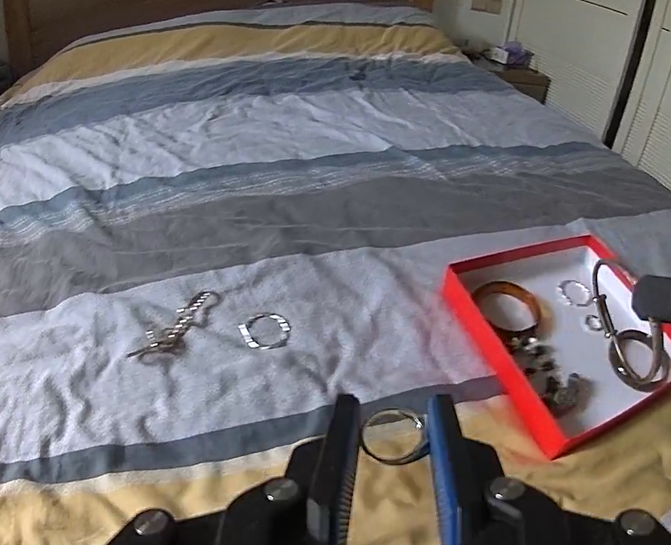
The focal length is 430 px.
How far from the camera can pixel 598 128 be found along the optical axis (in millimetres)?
1481

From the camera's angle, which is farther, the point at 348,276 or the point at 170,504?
the point at 348,276

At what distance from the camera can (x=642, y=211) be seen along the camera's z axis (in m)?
0.584

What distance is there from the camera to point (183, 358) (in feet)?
1.171

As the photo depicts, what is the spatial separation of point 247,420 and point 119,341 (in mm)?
152

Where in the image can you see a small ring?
[392,427]

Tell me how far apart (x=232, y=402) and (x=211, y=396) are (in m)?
0.019

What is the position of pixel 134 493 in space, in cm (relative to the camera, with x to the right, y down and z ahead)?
(-15.2, 15.5, 26.1)

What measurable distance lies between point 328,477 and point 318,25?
1518mm

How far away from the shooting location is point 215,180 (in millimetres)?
596

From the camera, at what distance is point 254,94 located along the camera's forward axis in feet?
2.950

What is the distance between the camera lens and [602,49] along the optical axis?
1.339m

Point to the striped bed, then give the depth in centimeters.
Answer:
(261, 158), 65.7 centimeters

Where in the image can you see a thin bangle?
(602, 285)

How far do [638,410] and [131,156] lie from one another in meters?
0.786

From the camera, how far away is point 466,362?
36.6 cm

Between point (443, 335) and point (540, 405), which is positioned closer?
point (540, 405)

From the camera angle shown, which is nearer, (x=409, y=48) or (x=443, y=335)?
(x=443, y=335)

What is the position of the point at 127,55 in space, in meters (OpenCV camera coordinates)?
(-0.677, -0.679, 1.130)

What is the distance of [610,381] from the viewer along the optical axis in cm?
34.2
